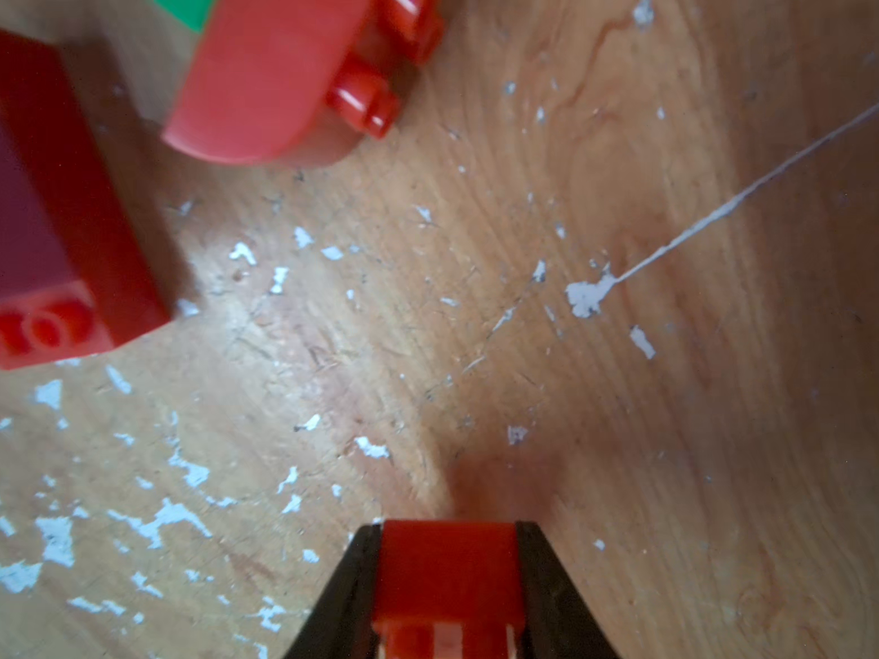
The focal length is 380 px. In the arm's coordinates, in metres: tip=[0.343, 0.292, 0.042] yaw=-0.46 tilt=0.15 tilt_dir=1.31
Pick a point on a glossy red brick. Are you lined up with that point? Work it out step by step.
Glossy red brick: at (449, 573)
Going straight down, the gripper lands at: (451, 544)
Gap right in the image ≈ 0.000 m
Gap up in the image ≈ 0.009 m (as if seen from straight overhead; perspective puts the point's pixel below the landing spot)
Image right, in the arm's axes = (cos(yaw), sin(yaw)) = (cos(-0.46), sin(-0.46)) = (0.896, -0.444)
Image up, in the arm's axes = (-sin(yaw), cos(yaw)) = (0.444, 0.896)
Move = gap right × image right + gap up × image up = 0.000 × (0.896, -0.444) + 0.009 × (0.444, 0.896) = (0.004, 0.008) m
Target = tip + move = (0.343, 0.292) + (0.004, 0.008) = (0.347, 0.300) m
Length of the move = √(0.004² + 0.008²) = 0.009 m
Lined up (within 0.02 m)? 0.009 < 0.02, so yes
